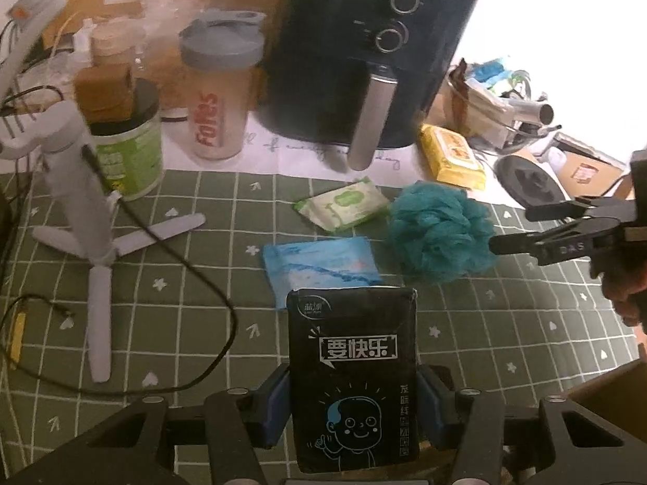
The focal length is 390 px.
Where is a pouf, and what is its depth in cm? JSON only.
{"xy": [439, 234], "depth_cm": 38.3}
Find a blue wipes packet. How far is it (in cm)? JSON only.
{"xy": [319, 268], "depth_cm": 40.2}
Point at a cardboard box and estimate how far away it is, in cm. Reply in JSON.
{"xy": [624, 411], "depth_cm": 27.6}
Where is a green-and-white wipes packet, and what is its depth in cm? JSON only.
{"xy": [343, 204], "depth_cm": 45.5}
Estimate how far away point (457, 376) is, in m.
0.397
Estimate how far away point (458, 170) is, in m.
0.548
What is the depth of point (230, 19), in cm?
31.0
